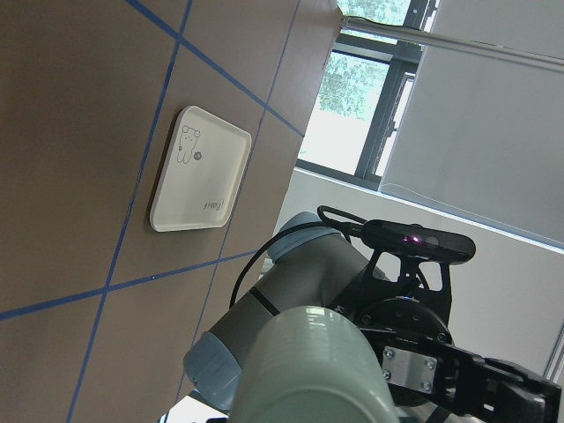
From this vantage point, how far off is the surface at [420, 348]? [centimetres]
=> 28.3 centimetres
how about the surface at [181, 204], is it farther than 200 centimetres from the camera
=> no
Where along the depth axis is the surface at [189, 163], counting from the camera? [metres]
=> 0.737 metres
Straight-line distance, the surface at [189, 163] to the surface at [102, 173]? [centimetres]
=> 20.6 centimetres
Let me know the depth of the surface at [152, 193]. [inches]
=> 26.3 inches
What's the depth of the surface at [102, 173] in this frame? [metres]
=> 0.548 metres
